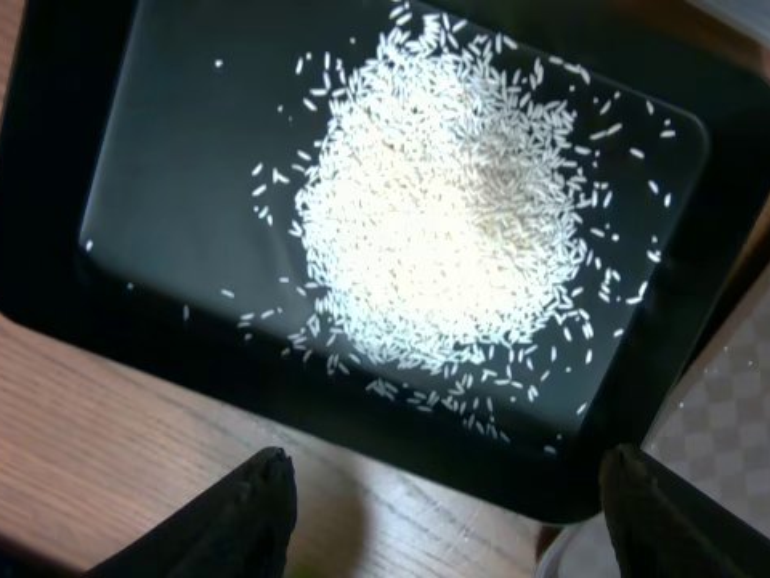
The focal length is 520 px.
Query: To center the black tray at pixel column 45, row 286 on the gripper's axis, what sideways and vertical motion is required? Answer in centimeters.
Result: 17.1 cm to the left and 2.4 cm down
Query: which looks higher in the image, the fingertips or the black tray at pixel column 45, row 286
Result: the black tray at pixel column 45, row 286
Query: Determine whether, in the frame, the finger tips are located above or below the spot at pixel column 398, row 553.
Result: above
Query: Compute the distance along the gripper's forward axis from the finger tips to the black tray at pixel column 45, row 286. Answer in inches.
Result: approx. 5.1 in
